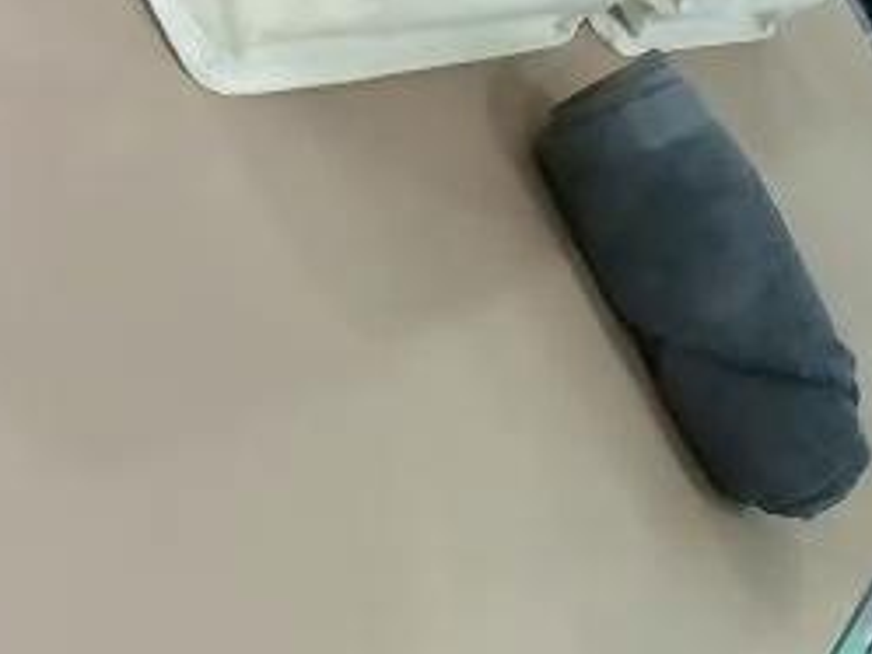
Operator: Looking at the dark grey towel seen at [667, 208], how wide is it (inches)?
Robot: The dark grey towel seen at [667, 208] is approximately 3.1 inches in width.
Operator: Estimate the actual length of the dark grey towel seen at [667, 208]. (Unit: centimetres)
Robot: The true length of the dark grey towel seen at [667, 208], not its pixel size, is 20.2 centimetres.
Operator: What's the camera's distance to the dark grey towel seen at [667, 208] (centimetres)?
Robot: The range from the camera to the dark grey towel seen at [667, 208] is 51.3 centimetres.
